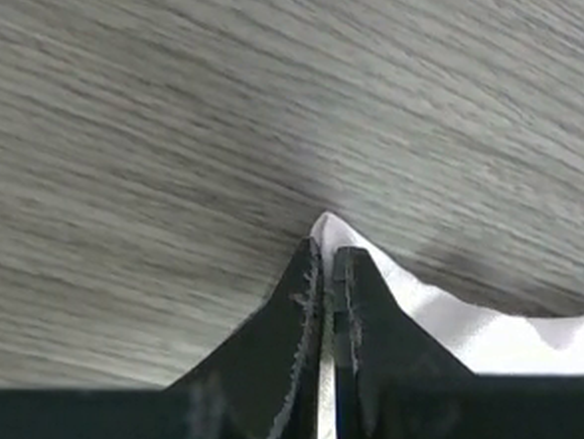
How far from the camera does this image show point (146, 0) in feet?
0.42

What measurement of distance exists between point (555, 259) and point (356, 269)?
6.3 centimetres

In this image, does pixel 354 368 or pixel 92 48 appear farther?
pixel 92 48

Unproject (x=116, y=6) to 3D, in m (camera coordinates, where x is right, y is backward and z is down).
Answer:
(-0.029, -0.128, -0.035)

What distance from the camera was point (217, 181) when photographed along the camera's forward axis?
14.4 cm

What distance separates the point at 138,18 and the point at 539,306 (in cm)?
10.6

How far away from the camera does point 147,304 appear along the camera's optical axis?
5.87 inches

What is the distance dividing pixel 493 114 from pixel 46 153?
8.4 centimetres

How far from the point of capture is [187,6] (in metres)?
0.13

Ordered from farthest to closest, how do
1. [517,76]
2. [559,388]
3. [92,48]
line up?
[517,76] > [92,48] > [559,388]

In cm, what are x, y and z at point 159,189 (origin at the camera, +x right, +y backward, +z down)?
(-2.3, -14.2, -0.5)

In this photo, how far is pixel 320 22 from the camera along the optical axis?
0.14m

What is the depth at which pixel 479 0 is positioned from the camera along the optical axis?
5.64 inches

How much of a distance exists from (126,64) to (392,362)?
0.236 ft

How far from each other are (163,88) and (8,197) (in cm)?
3.2

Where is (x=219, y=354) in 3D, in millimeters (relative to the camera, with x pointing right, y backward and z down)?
(-8, -93, 16)

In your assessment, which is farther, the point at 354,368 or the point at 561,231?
the point at 561,231

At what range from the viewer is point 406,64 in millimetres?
144

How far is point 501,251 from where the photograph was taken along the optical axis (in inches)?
6.51

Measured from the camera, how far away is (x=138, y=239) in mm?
144

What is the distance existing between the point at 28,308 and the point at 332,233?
56 mm

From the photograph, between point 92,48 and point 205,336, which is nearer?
point 92,48

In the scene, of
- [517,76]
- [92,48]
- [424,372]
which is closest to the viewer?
[424,372]
